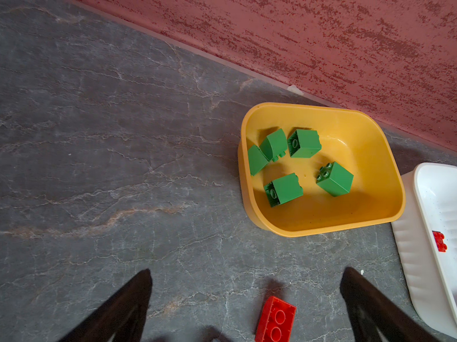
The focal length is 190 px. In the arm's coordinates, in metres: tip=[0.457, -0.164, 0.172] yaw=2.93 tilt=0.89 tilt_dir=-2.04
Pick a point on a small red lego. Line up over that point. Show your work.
Small red lego: pixel (276, 323)
Going straight down, the gripper lands at: (205, 265)
Offset right in the image: about 0.082 m
Offset up in the image: about -0.059 m
Image right, in the arm's axes = (cos(yaw), sin(yaw)) = (cos(2.93), sin(2.93)) = (-0.978, 0.210)
Image up, in the arm's axes = (-sin(yaw), cos(yaw)) = (-0.210, -0.978)
Move = offset right * image right + offset up * image up = 0.082 * (-0.978, 0.210) + (-0.059) * (-0.210, -0.978) = (-0.068, 0.075) m
Target = tip + move = (0.457, -0.164) + (-0.068, 0.075) = (0.389, -0.089) m
Length of the move = sqrt((-0.068)^2 + 0.075^2) = 0.101 m
Lined up before the move (within 0.02 m)? 0.101 >= 0.02, so no
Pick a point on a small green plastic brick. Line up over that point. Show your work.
Small green plastic brick: pixel (283, 189)
Going straight down, the gripper lands at: (205, 265)
Offset right in the image: about 0.093 m
Offset up in the image: about 0.086 m
Image right, in the arm's axes = (cos(yaw), sin(yaw)) = (cos(2.93), sin(2.93)) = (-0.978, 0.210)
Image up, in the arm's axes = (-sin(yaw), cos(yaw)) = (-0.210, -0.978)
Move = offset right * image right + offset up * image up = 0.093 * (-0.978, 0.210) + 0.086 * (-0.210, -0.978) = (-0.109, -0.065) m
Target = tip + move = (0.457, -0.164) + (-0.109, -0.065) = (0.348, -0.229) m
Length of the move = sqrt((-0.109)^2 + (-0.065)^2) = 0.127 m
Lined up before the move (within 0.02 m)? 0.127 >= 0.02, so no
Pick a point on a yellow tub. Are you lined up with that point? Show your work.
Yellow tub: pixel (352, 137)
Going straight down, the gripper lands at: (205, 265)
Offset right in the image: about 0.241 m
Offset up in the image: about 0.190 m
Image right, in the arm's axes = (cos(yaw), sin(yaw)) = (cos(2.93), sin(2.93)) = (-0.978, 0.210)
Image up, in the arm's axes = (-sin(yaw), cos(yaw)) = (-0.210, -0.978)
Move = offset right * image right + offset up * image up = 0.241 * (-0.978, 0.210) + 0.190 * (-0.210, -0.978) = (-0.276, -0.135) m
Target = tip + move = (0.457, -0.164) + (-0.276, -0.135) = (0.181, -0.299) m
Length of the move = sqrt((-0.276)^2 + (-0.135)^2) = 0.307 m
Lined up (within 0.02 m)? 0.307 >= 0.02, so no
